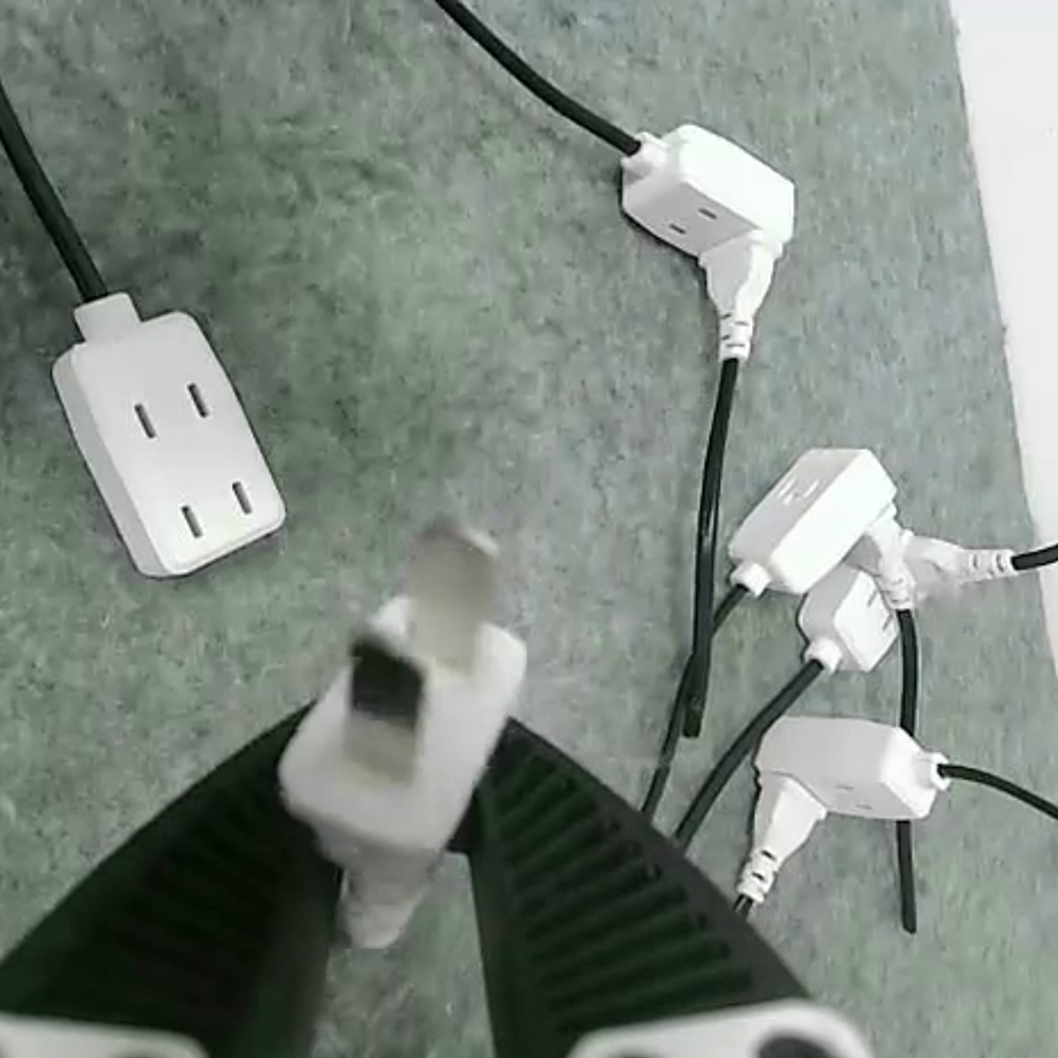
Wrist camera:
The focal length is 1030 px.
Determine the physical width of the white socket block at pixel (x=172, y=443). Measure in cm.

about 3.3 centimeters

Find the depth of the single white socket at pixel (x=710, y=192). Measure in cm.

about 29.3 centimeters

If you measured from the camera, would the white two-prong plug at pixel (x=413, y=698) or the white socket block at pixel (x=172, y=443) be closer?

the white two-prong plug

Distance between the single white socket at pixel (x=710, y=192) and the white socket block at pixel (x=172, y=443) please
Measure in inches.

about 6.8 inches

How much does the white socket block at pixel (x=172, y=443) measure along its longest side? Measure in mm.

about 58 millimeters

